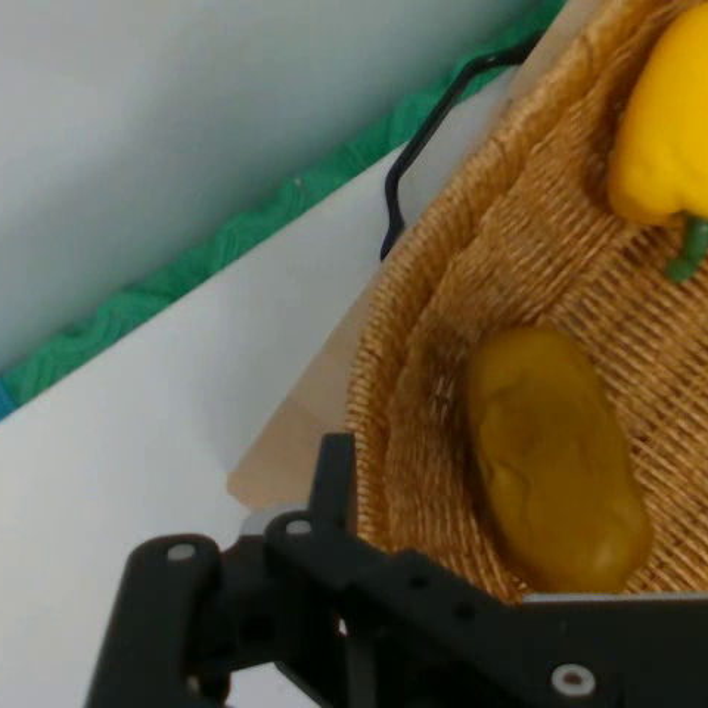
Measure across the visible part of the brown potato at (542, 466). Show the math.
Physical span ≈ 5.0 cm
Edge pixels: (476, 487), (626, 441)
Span in pixels = √((626 - 476)² + (487 - 441)²) = 157 px
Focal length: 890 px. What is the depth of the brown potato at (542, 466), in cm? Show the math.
Distance = focal length × physical span / span in pixels = 890 × 5.0 / 157 = 28.3 cm
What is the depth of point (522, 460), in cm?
28.1
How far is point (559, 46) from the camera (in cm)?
37.6
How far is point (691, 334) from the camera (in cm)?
34.3
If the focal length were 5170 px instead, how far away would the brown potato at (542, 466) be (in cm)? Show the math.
Distance = focal length × physical span / span in pixels = 5170 × 5.0 / 157 = 164.6 cm
